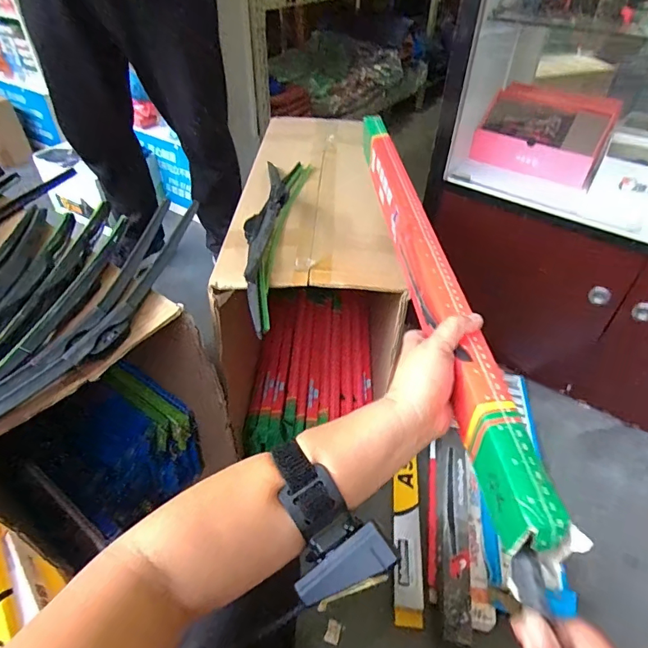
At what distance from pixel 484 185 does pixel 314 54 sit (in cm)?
118.4

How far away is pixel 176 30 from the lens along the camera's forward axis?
1035mm

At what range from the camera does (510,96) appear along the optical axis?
109.1 cm

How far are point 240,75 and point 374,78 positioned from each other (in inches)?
36.98

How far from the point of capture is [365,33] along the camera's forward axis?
1.98 metres

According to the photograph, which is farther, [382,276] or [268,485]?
[382,276]

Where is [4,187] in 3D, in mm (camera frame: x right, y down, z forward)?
(-568, -243, 791)

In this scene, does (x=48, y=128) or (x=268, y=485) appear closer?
(x=268, y=485)

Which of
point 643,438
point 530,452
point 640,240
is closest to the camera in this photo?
point 530,452

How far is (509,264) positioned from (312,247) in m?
0.60

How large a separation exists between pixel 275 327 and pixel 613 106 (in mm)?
964

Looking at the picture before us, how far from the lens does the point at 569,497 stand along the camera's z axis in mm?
938

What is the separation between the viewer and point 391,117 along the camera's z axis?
2390mm

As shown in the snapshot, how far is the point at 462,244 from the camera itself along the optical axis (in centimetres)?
108.6

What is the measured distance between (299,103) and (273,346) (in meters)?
1.22

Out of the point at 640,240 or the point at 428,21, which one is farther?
the point at 428,21

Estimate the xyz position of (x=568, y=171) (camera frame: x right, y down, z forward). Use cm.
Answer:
(52.8, -32.9, 96.2)

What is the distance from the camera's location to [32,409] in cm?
46.8

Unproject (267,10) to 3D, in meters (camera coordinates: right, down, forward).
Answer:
(-0.191, -1.058, 1.505)

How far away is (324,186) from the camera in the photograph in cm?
80.9

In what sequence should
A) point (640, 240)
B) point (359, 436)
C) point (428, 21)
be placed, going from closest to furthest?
point (359, 436)
point (640, 240)
point (428, 21)

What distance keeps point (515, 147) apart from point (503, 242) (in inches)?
8.12

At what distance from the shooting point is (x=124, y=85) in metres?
1.10
